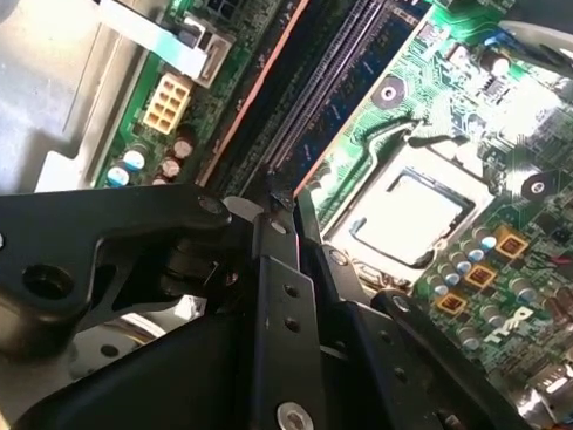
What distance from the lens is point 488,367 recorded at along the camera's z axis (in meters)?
0.24

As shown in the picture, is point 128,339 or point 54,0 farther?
point 128,339

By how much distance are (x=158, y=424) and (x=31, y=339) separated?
0.072 ft

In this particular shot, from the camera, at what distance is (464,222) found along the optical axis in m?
0.19

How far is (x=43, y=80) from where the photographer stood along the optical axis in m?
0.18

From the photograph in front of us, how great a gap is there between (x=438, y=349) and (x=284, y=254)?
42 mm

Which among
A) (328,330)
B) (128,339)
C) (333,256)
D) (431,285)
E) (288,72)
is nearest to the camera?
(328,330)

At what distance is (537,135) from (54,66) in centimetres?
18.7

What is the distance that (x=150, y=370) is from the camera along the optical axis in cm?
6.8

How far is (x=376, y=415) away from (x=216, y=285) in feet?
0.17

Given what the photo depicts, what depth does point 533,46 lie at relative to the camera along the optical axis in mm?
134

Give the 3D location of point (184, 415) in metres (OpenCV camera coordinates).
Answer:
(-0.014, 0.028, 0.064)

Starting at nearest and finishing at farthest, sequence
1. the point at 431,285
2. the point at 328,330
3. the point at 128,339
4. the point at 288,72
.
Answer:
1. the point at 328,330
2. the point at 288,72
3. the point at 431,285
4. the point at 128,339

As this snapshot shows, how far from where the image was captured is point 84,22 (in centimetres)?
16.9

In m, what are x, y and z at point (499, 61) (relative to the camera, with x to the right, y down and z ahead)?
(0.069, -0.050, 0.154)

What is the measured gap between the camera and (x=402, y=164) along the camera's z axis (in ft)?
0.59

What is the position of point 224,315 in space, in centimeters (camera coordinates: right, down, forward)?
(-1.2, 2.0, 8.9)

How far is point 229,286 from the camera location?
109mm

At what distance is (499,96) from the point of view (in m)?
0.17

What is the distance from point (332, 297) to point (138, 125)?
0.10 metres

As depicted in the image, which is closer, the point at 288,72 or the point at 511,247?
the point at 288,72

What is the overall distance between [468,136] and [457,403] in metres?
0.11

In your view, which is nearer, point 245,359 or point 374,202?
point 245,359
